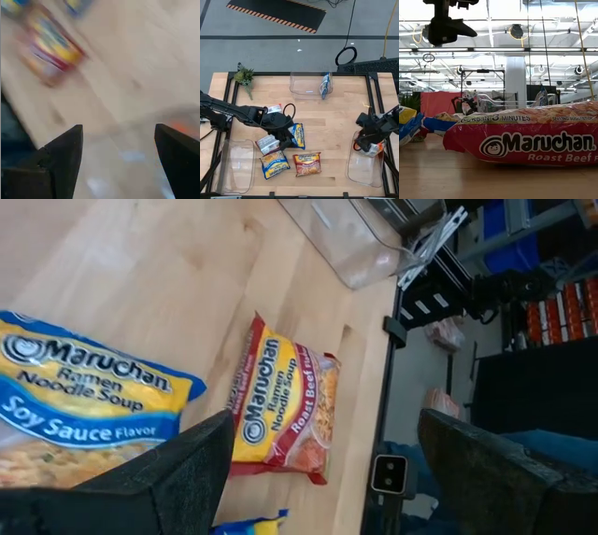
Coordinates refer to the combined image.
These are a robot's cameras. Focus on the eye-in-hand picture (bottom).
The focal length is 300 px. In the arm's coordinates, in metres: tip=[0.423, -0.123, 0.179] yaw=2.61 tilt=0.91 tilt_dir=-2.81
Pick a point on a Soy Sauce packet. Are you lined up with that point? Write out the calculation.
Soy Sauce packet: at (81, 401)
Where the gripper would land if lowered vertically: (170, 443)
Gap right in the picture ≈ -0.066 m
Gap up in the picture ≈ 0.022 m
Picture right, in the arm's axes = (cos(yaw), sin(yaw)) = (cos(2.61), sin(2.61)) = (-0.862, 0.507)
Picture up, in the arm's axes = (-sin(yaw), cos(yaw)) = (-0.507, -0.862)
Move = gap right * picture right + gap up * picture up = -0.066 * (-0.862, 0.507) + 0.022 * (-0.507, -0.862) = (0.046, -0.052) m
Goal = tip + move = (0.423, -0.123) + (0.046, -0.052) = (0.469, -0.175) m
Distance to move = sqrt(0.046^2 + (-0.052)^2) = 0.069 m
Lined up (within 0.02 m)? 0.069 >= 0.02, so no
